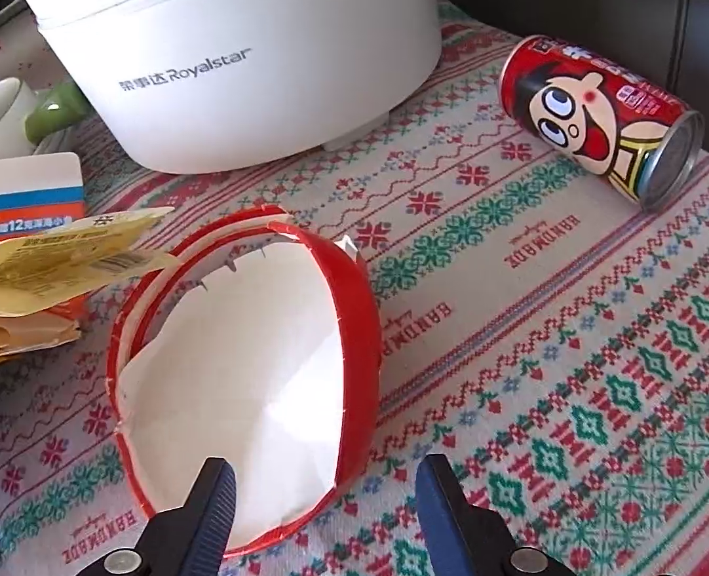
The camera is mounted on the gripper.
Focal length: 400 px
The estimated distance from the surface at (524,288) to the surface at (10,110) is 307mm.
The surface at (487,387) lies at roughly 153mm from the camera.
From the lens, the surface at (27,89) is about 247mm away.
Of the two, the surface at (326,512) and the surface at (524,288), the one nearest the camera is the surface at (326,512).
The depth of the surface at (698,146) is 172mm.
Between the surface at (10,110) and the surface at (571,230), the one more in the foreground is the surface at (571,230).
